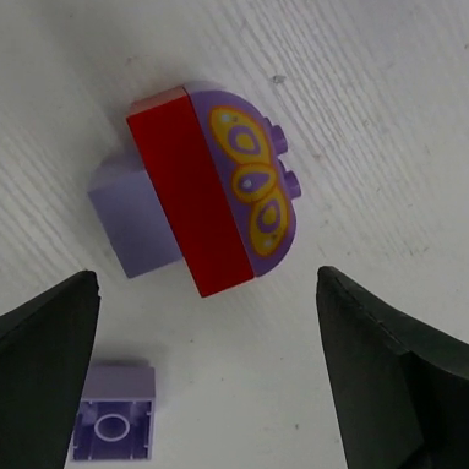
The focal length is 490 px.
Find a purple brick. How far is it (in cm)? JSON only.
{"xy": [121, 194], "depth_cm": 14.4}
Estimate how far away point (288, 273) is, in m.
0.198
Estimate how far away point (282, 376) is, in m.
0.216
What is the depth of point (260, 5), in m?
0.160
